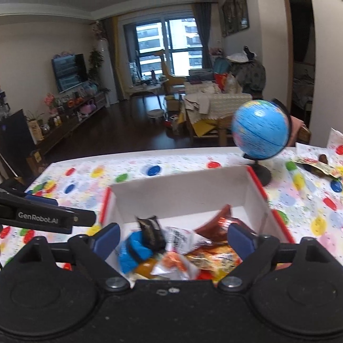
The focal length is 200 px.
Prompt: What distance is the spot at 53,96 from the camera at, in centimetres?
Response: about 281.1 centimetres

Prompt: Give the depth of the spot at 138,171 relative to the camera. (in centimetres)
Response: about 59.4 centimetres

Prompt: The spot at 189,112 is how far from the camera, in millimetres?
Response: about 1953 millimetres

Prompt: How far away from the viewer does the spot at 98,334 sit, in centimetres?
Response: about 3.3 centimetres

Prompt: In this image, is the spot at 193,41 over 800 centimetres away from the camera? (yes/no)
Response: no

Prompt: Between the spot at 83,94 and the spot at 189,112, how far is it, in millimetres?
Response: about 2831 millimetres

